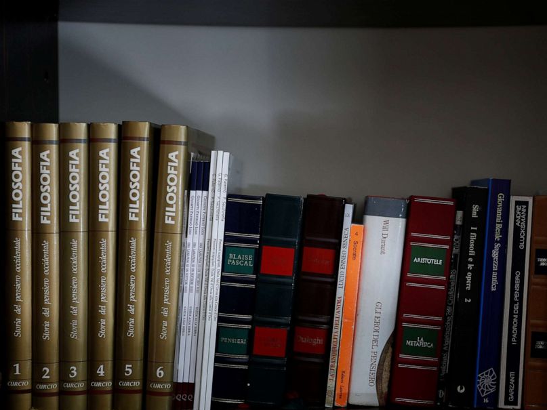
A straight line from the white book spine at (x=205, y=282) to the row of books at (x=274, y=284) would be 2.7 inches long.
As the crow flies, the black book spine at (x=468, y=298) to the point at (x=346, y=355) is 5.3 inches.
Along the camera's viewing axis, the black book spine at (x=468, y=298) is 29.1 inches out.
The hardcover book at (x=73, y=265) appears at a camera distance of 27.5 inches.
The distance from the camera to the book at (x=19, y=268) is 27.4 inches.
